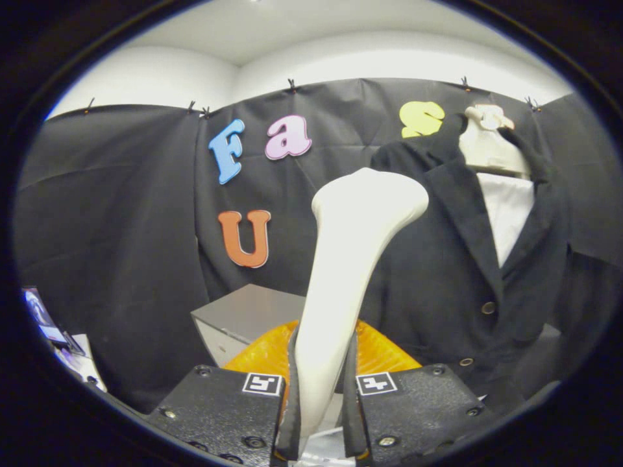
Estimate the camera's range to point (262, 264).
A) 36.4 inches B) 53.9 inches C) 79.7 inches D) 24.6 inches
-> A
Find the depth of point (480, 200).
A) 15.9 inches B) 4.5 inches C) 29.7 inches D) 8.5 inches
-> D
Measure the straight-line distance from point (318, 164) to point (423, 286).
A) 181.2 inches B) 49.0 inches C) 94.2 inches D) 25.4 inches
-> D
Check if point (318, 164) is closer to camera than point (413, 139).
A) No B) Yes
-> A
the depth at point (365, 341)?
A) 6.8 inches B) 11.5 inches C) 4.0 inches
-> C
